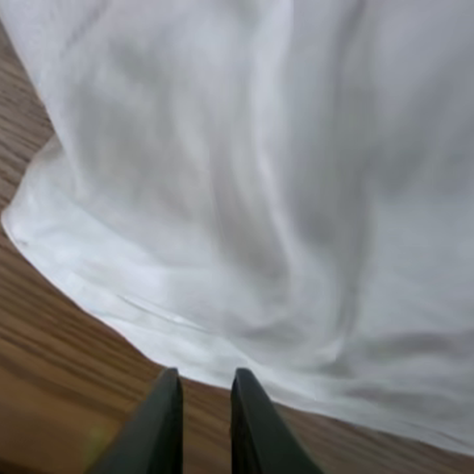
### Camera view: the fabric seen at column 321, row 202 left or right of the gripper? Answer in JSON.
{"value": "right"}

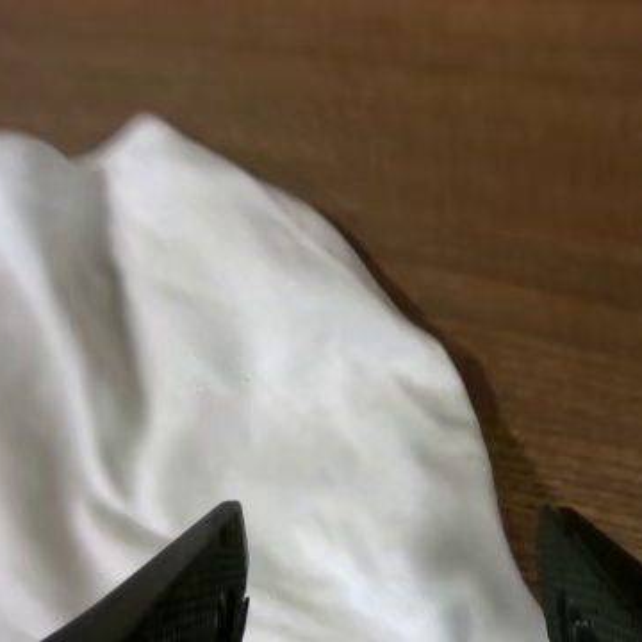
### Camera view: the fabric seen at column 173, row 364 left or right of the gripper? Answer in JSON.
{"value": "left"}

